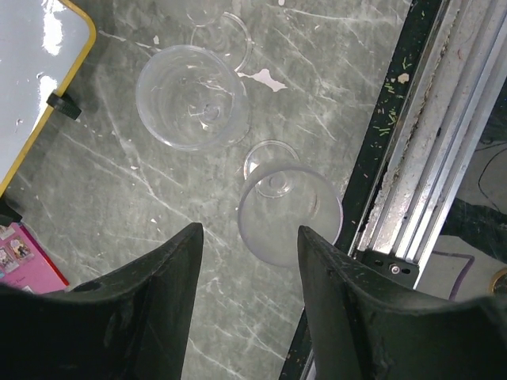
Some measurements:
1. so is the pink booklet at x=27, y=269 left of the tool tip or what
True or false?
true
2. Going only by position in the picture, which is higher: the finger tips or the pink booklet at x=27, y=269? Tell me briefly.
In the picture, the finger tips appear higher than the pink booklet at x=27, y=269.
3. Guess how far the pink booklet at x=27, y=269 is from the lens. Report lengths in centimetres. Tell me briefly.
About 38.3 centimeters.
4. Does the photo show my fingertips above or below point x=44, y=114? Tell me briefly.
The fingertips appear below point x=44, y=114 in the photo.
